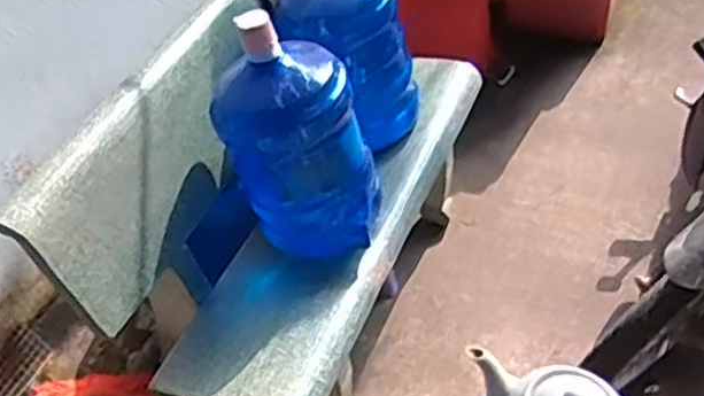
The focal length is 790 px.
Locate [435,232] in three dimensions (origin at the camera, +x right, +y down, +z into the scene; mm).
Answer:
(215, 88, 2018)

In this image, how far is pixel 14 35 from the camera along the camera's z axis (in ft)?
5.185

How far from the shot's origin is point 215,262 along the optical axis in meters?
1.569

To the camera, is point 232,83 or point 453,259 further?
point 453,259

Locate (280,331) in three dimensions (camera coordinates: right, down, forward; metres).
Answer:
(-0.131, 0.245, 1.457)

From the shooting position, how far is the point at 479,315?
1.866m

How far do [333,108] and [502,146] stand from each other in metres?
1.097

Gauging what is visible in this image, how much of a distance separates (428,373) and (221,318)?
56.1cm

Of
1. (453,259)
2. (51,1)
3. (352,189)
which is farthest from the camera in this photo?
(453,259)

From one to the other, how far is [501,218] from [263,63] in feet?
3.065

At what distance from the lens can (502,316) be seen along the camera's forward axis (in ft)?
6.069

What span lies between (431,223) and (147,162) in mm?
833

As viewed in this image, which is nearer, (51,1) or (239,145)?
(239,145)

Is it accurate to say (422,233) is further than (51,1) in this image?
Yes

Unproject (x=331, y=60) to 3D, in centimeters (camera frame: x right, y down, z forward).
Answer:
(-3.6, -24.5, 139.9)

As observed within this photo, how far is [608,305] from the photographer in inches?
71.16

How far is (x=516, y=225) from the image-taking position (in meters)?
2.033

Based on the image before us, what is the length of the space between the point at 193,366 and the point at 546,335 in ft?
2.638

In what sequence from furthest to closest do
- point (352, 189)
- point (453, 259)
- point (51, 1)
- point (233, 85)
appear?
1. point (453, 259)
2. point (51, 1)
3. point (352, 189)
4. point (233, 85)

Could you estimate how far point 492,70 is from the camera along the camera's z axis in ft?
7.785

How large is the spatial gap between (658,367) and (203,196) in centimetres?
100.4

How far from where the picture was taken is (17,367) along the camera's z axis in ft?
5.590

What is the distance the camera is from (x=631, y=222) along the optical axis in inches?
78.60
